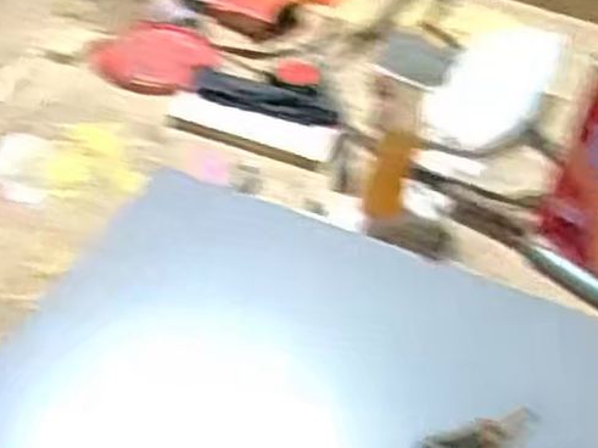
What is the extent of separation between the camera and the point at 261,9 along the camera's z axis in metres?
1.424

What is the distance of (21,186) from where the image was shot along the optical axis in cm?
105.9

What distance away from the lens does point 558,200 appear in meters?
1.099

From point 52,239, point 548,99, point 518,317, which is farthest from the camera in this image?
point 548,99

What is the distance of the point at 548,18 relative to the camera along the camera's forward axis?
5.062 feet

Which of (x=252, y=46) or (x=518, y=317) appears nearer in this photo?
(x=518, y=317)

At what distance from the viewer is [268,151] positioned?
117.4cm

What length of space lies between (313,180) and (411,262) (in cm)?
16.0

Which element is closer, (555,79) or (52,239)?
(52,239)

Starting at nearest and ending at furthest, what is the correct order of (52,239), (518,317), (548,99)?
(52,239) < (518,317) < (548,99)

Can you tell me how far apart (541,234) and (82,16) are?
77.6 cm

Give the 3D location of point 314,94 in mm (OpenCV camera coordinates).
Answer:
(22, -187, 1280)

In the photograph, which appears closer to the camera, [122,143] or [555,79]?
[122,143]

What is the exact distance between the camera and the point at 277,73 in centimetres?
130.8

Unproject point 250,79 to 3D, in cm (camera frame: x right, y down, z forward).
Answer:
(-7.2, -21.2, 129.5)

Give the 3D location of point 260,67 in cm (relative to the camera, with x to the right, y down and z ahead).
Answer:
(-5.8, -23.4, 132.2)

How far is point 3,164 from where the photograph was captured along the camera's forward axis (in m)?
1.085

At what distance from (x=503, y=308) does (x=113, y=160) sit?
1.719ft

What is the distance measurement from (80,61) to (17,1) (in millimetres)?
198

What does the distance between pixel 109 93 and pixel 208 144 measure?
7.27 inches

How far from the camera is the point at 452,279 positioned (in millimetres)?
1124

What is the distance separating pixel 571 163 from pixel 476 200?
13.5 centimetres

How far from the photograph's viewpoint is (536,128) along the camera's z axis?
4.250 ft
